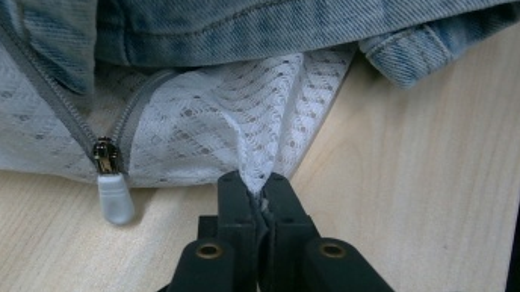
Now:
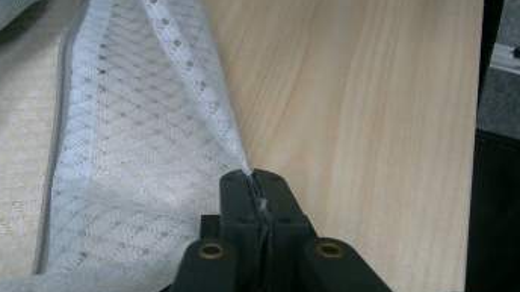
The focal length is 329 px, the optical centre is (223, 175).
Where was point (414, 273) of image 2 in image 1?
[480, 150]
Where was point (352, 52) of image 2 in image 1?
out of view
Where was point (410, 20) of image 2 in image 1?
out of view
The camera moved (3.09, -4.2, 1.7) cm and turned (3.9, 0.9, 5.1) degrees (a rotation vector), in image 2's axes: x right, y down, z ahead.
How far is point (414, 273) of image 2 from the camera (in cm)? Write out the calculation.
Match in image 1: (480, 150)
Lens distortion: small
With the camera's turn undone = (480, 150) rotated by (-3.9, -0.9, -5.1) degrees = (468, 150)
Parallax in y = 150 − 273 = -123 px
Pixels from centre = 150 − 175 = -25 px
Depth = (focal length × move down − pixels from centre × move ahead) / parallax = (329 × (-4.2) − (-25) × 1.7) / (-123) = (-1381.8 − (-42.5)) / (-123) = -1339.3 / (-123) = 10.9 cm
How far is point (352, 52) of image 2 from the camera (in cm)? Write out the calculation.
Match in image 1: out of view, so can't triangulate
Estimated depth ≈ 14.1 cm
